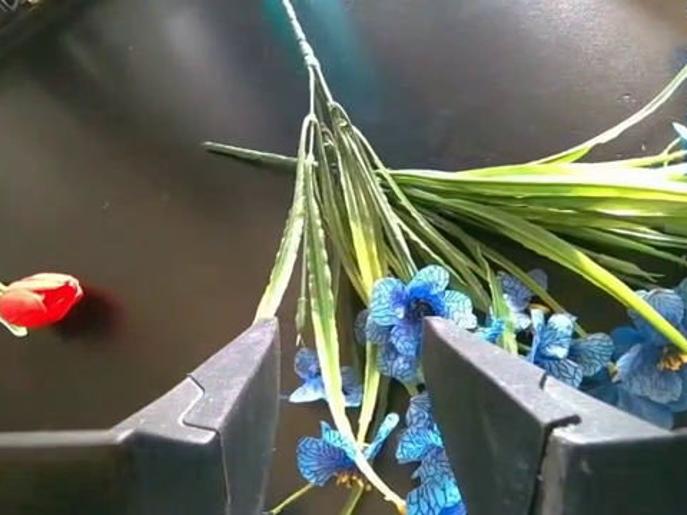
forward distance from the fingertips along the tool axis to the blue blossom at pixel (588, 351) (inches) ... 1.7
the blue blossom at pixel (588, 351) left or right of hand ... right
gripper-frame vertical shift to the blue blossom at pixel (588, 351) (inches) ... 1.2 down
